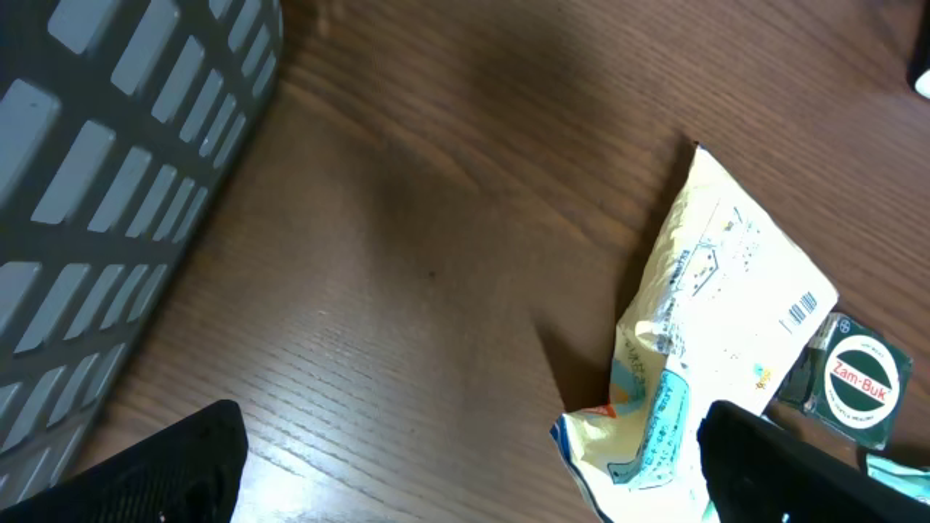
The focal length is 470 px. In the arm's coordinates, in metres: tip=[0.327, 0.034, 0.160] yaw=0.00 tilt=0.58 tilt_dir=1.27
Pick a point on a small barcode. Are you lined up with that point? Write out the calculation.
Small barcode: pixel (802, 308)
Where the gripper would land: (406, 350)
Offset right in the image ≈ 0.219 m
Offset up in the image ≈ 0.026 m
Image right, in the arm's axes = (cos(yaw), sin(yaw)) = (cos(0.00), sin(0.00)) = (1.000, 0.000)
Image up, in the arm's axes = (-sin(yaw), cos(yaw)) = (0.000, 1.000)
Move = offset right × image right + offset up × image up = 0.219 × (1.000, 0.000) + 0.026 × (0.000, 1.000) = (0.219, 0.026) m
Target = tip + move = (0.327, 0.034) + (0.219, 0.026) = (0.546, 0.060) m
Length of the move = √(0.219² + 0.026²) = 0.221 m
Lined up (within 0.02 m)? 0.221 ≥ 0.02, so no
